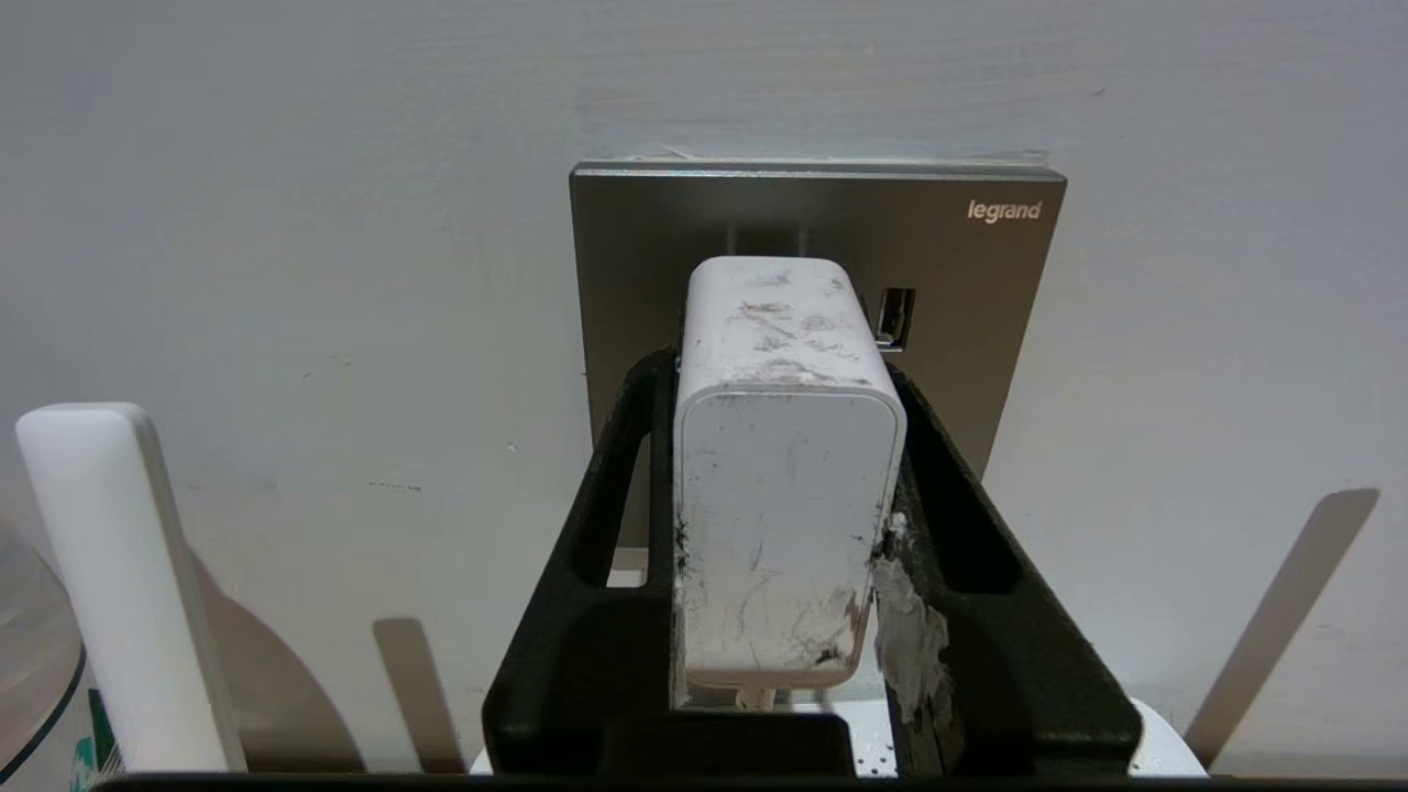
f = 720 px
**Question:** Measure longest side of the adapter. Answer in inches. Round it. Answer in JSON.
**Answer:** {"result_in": 3}

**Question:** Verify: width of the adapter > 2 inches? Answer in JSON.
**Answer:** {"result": false}

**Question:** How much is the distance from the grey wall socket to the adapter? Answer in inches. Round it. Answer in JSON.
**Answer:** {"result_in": 3}

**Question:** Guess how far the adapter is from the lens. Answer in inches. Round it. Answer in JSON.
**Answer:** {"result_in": 4}

